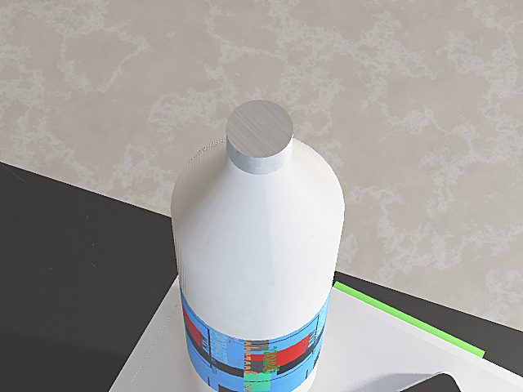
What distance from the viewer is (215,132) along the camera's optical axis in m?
2.05

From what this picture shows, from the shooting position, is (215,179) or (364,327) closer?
(215,179)

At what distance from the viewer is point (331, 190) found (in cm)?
58.2

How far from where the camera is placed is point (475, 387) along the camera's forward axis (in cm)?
79.3

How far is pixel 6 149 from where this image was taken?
2029mm

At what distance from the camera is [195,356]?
2.376 ft

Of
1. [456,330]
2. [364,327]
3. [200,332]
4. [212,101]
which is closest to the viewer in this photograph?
[200,332]

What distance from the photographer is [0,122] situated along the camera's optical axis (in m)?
2.05

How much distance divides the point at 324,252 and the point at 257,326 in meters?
0.07

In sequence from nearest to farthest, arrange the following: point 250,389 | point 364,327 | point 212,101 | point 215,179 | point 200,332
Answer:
point 215,179, point 200,332, point 250,389, point 364,327, point 212,101

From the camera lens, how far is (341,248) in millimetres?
1953

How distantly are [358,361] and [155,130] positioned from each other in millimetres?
1295

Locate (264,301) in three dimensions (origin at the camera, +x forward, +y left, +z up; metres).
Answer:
(0.591, -0.001, -0.053)

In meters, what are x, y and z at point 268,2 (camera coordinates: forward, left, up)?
(2.176, -0.013, 0.359)

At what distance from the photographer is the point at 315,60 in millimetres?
2121

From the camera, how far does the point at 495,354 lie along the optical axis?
45.78 inches

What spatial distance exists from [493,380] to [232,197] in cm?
32.7

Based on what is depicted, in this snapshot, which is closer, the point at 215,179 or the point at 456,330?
the point at 215,179

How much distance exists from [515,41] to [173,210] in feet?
5.46

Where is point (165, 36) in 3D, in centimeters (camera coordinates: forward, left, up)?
(213.9, 17.5, 29.1)

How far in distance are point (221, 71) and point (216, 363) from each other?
1.45 meters

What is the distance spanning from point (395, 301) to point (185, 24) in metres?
1.09
